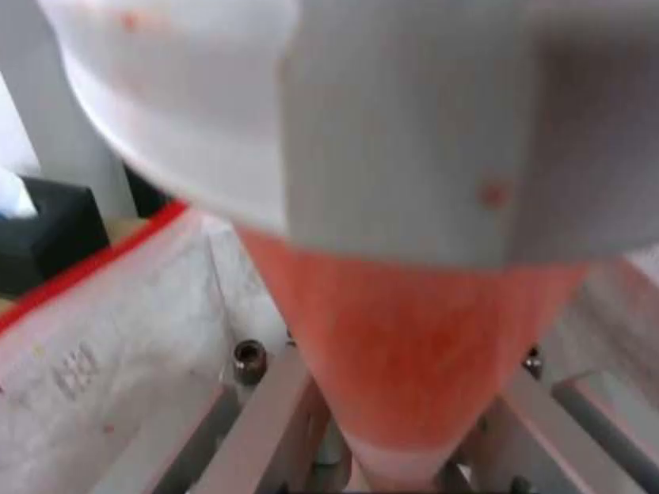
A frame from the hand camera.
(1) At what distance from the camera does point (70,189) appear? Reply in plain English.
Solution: The distance from the camera to point (70,189) is 23.3 inches.
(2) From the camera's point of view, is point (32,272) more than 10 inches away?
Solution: yep
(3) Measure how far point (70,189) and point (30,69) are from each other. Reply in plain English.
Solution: A straight line from point (70,189) to point (30,69) would be 7.3 inches long.
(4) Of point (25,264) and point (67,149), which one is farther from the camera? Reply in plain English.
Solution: Comparing how far point (67,149) and point (25,264) are from the camera, the farther is point (67,149).
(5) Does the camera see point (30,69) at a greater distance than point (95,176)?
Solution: nope
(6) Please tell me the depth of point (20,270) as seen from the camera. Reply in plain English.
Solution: Point (20,270) is at a depth of 19.6 inches.
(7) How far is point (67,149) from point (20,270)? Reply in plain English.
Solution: The vector from point (67,149) to point (20,270) has a length of 11.2 inches.
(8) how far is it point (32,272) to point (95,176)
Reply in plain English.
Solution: The distance from point (32,272) to point (95,176) is 13.1 inches.
